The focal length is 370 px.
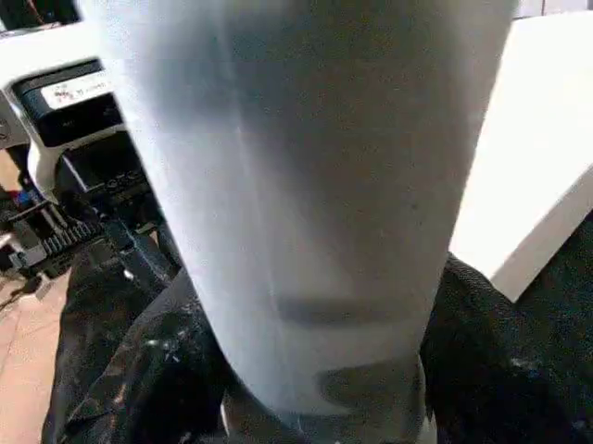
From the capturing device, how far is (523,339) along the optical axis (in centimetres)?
6.4

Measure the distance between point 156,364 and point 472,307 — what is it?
6.0 centimetres

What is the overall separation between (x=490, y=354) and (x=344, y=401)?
0.093ft

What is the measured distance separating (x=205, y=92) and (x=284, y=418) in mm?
65

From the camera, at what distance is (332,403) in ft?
0.232

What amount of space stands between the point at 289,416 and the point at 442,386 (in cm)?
3.1

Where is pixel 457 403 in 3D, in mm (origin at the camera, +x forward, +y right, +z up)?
(67, 30, -33)

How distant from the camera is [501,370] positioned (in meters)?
0.061

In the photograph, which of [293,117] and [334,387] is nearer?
[293,117]

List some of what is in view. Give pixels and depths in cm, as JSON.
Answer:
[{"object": "tube", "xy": [315, 186], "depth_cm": 4.5}]

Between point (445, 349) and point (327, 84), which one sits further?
point (445, 349)

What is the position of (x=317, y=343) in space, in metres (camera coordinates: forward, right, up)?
(0.061, 0.004, -0.020)

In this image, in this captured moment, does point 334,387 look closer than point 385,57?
No

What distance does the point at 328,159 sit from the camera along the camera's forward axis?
4.3 cm

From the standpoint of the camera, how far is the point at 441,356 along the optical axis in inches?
2.79

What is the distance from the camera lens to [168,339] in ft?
0.219

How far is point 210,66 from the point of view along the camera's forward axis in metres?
0.039

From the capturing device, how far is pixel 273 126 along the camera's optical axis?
0.042 metres
